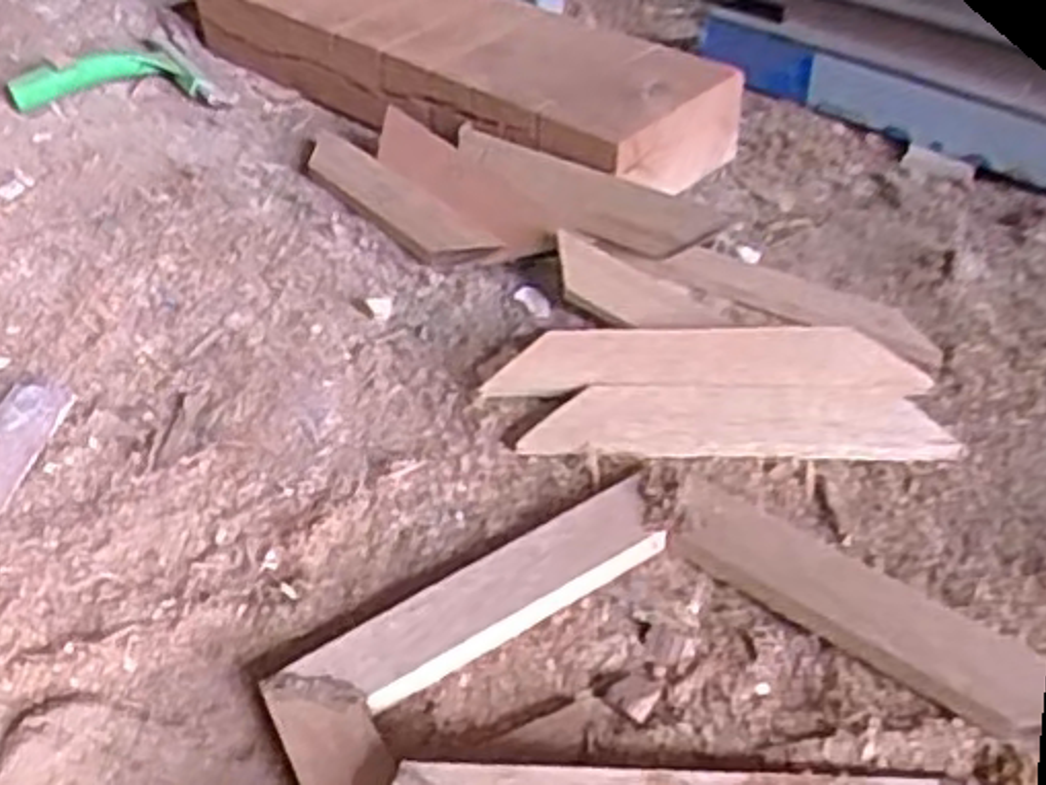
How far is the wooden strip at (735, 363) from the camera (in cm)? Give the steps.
Edges: (487, 380), (932, 377)
True size ~ 21.8 cm
Apparent size = sqrt((932 - 487)**2 + (380 - 377)**2) = 445 px
Focal length ~ 1150 px
Distance from the camera = focal length * true size / apparent size = 1150 * 21.8 / 445 = 56.3 cm
